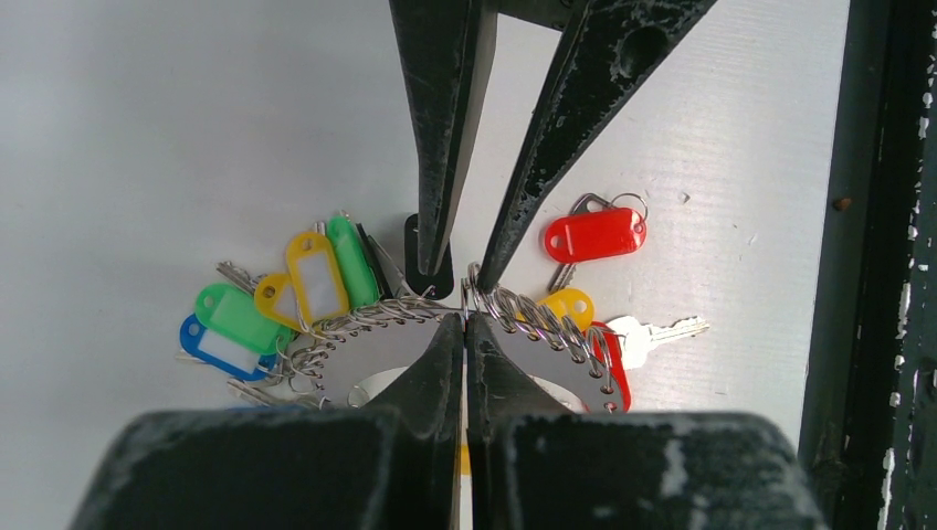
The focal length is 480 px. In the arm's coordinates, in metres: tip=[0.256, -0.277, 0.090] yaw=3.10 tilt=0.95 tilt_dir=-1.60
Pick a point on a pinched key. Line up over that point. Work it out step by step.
Pinched key: pixel (642, 337)
Where the gripper would land: (470, 316)
Gap right in the image ~ 0.082 m
Gap up in the image ~ -0.010 m
Image right, in the arm's axes = (cos(yaw), sin(yaw)) = (cos(3.10), sin(3.10)) = (-0.999, 0.042)
Image up, in the arm's axes = (-sin(yaw), cos(yaw)) = (-0.042, -0.999)
Move = gap right * image right + gap up * image up = 0.082 * (-0.999, 0.042) + (-0.010) * (-0.042, -0.999) = (-0.081, 0.013) m
Goal = tip + move = (0.256, -0.277) + (-0.081, 0.013) = (0.175, -0.264) m
Distance to move = sqrt((-0.081)**2 + 0.013**2) = 0.082 m
Lined up already (within 0.02 m)? 0.082 >= 0.02, so no
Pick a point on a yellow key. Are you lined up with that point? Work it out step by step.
Yellow key: pixel (317, 284)
Where the gripper would land: (470, 316)
Gap right in the image ~ -0.072 m
Gap up in the image ~ 0.016 m
Image right, in the arm's axes = (cos(yaw), sin(yaw)) = (cos(3.10), sin(3.10)) = (-0.999, 0.042)
Image up, in the arm's axes = (-sin(yaw), cos(yaw)) = (-0.042, -0.999)
Move = gap right * image right + gap up * image up = -0.072 * (-0.999, 0.042) + 0.016 * (-0.042, -0.999) = (0.071, -0.019) m
Goal = tip + move = (0.256, -0.277) + (0.071, -0.019) = (0.327, -0.296) m
Distance to move = sqrt(0.071**2 + (-0.019)**2) = 0.073 m
Lined up (within 0.02 m)? 0.073 >= 0.02, so no
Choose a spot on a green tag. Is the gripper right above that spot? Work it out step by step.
Green tag: pixel (225, 311)
Where the gripper would land: (470, 316)
Gap right in the image ~ -0.116 m
Gap up in the image ~ 0.003 m
Image right, in the arm's axes = (cos(yaw), sin(yaw)) = (cos(3.10), sin(3.10)) = (-0.999, 0.042)
Image up, in the arm's axes = (-sin(yaw), cos(yaw)) = (-0.042, -0.999)
Move = gap right * image right + gap up * image up = -0.116 * (-0.999, 0.042) + 0.003 * (-0.042, -0.999) = (0.116, -0.008) m
Goal = tip + move = (0.256, -0.277) + (0.116, -0.008) = (0.372, -0.285) m
Distance to move = sqrt(0.116**2 + (-0.008)**2) = 0.116 m
Lined up (within 0.02 m)? 0.116 >= 0.02, so no
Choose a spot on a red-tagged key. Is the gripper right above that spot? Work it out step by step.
Red-tagged key: pixel (600, 234)
Where the gripper would land: (470, 316)
Gap right in the image ~ 0.062 m
Gap up in the image ~ 0.040 m
Image right, in the arm's axes = (cos(yaw), sin(yaw)) = (cos(3.10), sin(3.10)) = (-0.999, 0.042)
Image up, in the arm's axes = (-sin(yaw), cos(yaw)) = (-0.042, -0.999)
Move = gap right * image right + gap up * image up = 0.062 * (-0.999, 0.042) + 0.040 * (-0.042, -0.999) = (-0.064, -0.037) m
Goal = tip + move = (0.256, -0.277) + (-0.064, -0.037) = (0.192, -0.314) m
Distance to move = sqrt((-0.064)**2 + (-0.037)**2) = 0.074 m
Lined up (within 0.02 m)? 0.074 >= 0.02, so no
